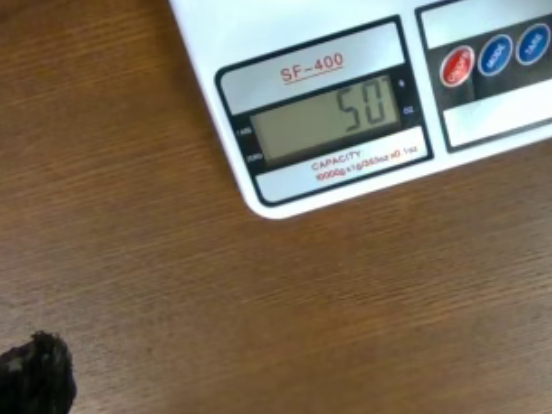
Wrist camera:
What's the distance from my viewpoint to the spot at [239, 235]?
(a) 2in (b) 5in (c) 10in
(c) 10in
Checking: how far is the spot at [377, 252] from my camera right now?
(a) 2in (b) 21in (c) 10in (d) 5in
(c) 10in
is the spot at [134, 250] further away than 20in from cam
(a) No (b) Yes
(a) No
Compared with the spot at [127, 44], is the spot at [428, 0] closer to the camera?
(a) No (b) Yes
(b) Yes
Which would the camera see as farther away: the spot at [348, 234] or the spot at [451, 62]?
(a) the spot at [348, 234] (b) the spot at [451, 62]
(a) the spot at [348, 234]
